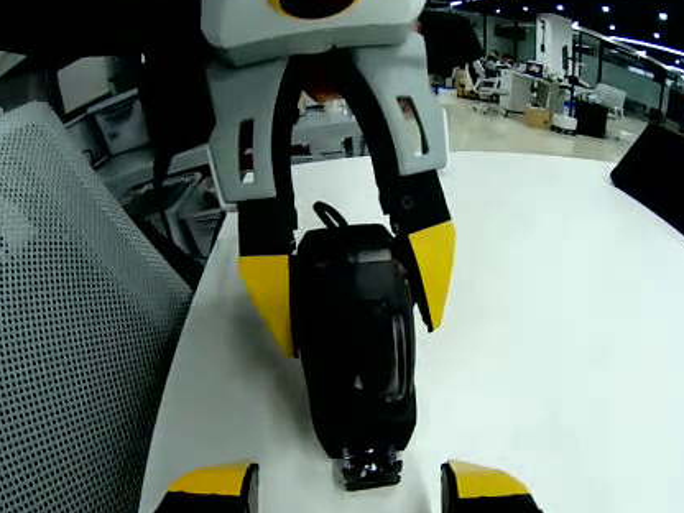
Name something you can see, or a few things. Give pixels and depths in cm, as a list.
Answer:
- tape measure [355, 334]: 11.3 cm

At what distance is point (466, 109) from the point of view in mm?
4437

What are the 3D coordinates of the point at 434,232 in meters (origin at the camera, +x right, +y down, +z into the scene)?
(0.037, -0.010, 0.138)

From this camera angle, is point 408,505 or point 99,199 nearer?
point 408,505

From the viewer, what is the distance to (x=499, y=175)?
16.25 inches

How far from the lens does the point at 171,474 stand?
130 millimetres

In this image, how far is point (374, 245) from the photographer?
13.0cm

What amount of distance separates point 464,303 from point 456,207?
0.472ft

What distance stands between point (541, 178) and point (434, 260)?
1.204 ft

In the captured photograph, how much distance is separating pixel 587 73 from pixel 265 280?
6447 mm

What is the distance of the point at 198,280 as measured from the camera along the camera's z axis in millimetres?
278

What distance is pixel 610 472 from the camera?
107mm

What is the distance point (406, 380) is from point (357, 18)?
0.418 feet

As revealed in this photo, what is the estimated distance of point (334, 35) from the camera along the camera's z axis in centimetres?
10.6

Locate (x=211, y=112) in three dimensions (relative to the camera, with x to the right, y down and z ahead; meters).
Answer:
(-0.054, -0.062, 0.132)

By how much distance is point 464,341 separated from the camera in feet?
0.628
